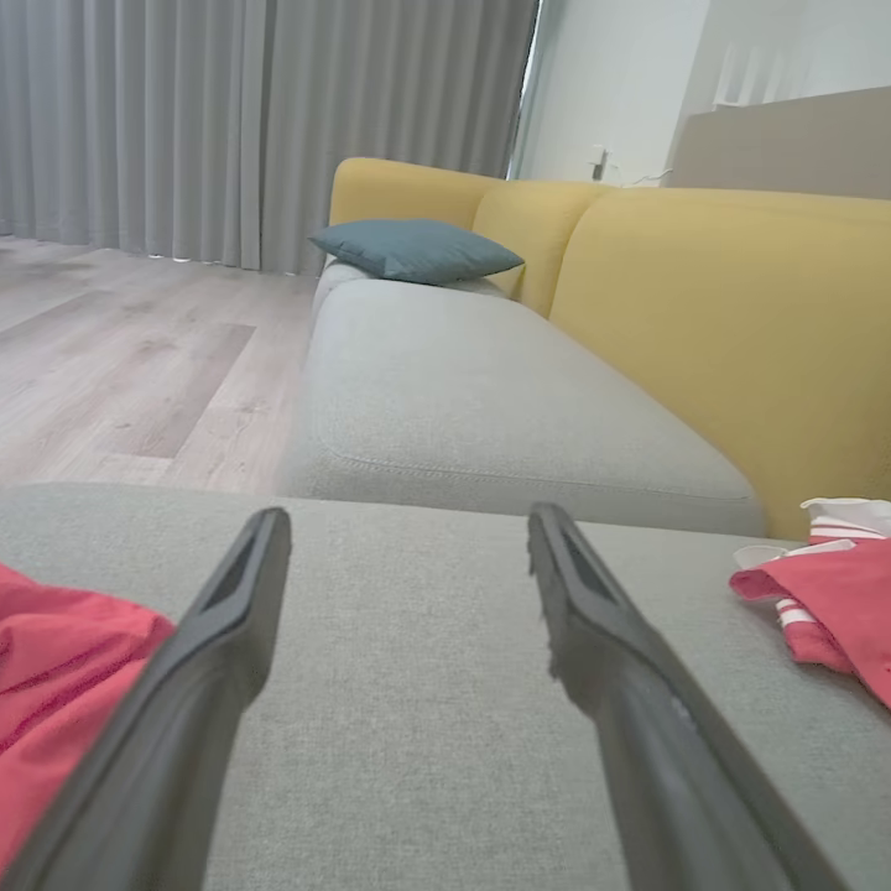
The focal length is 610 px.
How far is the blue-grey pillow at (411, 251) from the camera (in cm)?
179.4
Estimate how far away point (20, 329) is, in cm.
188.3
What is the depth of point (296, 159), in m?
3.336
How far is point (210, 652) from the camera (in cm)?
7.5
